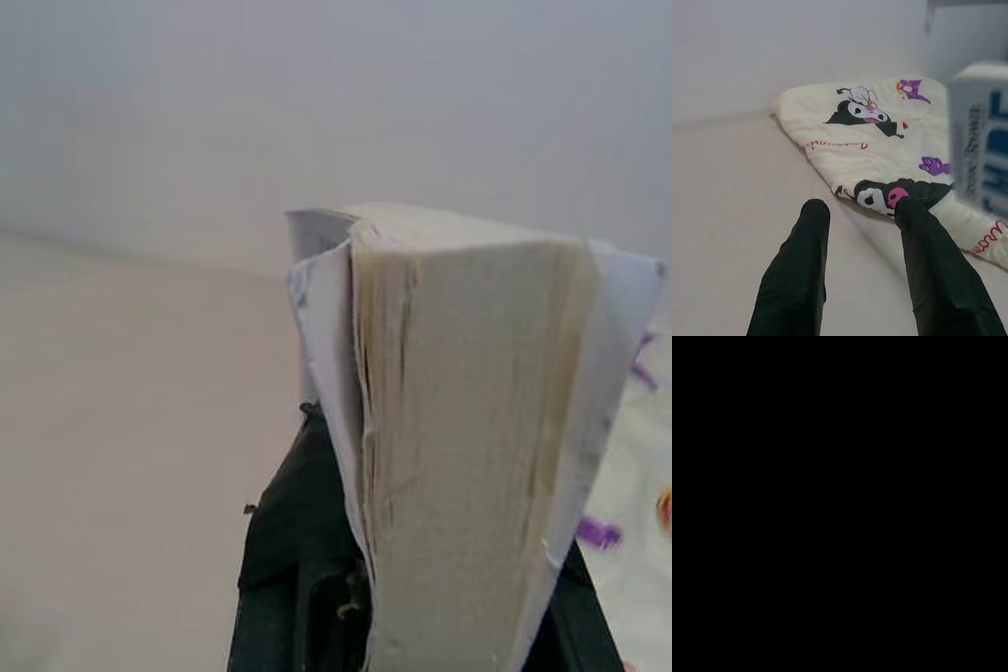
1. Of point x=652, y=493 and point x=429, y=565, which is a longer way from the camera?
Point x=652, y=493.
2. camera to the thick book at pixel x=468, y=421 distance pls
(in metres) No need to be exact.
Approx. 0.06m.
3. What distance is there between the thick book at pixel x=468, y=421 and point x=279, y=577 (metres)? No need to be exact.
Approx. 0.03m.
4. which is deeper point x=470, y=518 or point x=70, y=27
Point x=70, y=27.
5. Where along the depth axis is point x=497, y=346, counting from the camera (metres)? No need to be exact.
Approx. 0.06m.
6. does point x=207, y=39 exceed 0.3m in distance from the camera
Yep.
